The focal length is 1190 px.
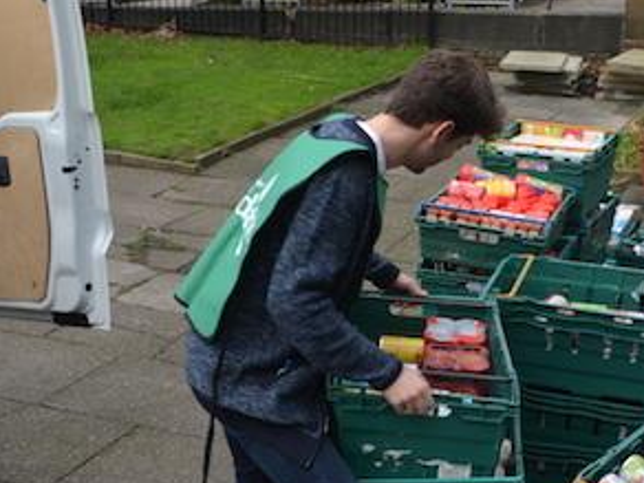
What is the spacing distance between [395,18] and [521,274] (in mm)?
11949

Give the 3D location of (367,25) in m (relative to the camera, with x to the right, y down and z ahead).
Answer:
(0.60, -2.86, 15.71)

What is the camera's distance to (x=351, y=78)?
43.8 feet

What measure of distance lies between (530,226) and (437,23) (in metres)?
11.3

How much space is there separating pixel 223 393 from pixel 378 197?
64cm

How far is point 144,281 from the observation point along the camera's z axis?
24.1ft

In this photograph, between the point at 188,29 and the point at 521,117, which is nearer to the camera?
the point at 521,117

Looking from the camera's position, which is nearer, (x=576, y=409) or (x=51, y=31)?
(x=576, y=409)

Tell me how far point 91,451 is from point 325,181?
269 centimetres

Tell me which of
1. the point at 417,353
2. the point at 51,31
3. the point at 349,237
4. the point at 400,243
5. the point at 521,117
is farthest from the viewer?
the point at 521,117

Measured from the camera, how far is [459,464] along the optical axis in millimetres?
3271

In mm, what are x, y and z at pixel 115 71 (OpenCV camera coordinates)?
(-2251, -1881, 13463)

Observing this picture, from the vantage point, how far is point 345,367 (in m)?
2.91

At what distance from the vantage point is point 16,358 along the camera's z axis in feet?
20.3

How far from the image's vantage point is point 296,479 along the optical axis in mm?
3096

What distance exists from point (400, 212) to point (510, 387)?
5.49m

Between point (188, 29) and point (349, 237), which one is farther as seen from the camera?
point (188, 29)

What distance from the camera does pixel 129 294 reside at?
280 inches

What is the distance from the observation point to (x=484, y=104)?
119 inches

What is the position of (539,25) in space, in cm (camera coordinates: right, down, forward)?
(278, -278, 1498)

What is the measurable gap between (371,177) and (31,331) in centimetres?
399

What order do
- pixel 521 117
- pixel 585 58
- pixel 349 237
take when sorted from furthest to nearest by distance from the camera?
1. pixel 585 58
2. pixel 521 117
3. pixel 349 237

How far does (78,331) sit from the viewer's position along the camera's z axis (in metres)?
6.50
